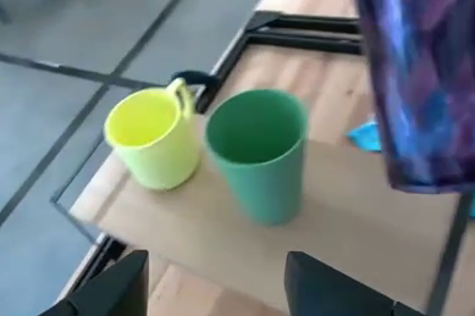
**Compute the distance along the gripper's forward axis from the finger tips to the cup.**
28.3 cm

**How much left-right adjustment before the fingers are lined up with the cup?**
right by 5.8 cm

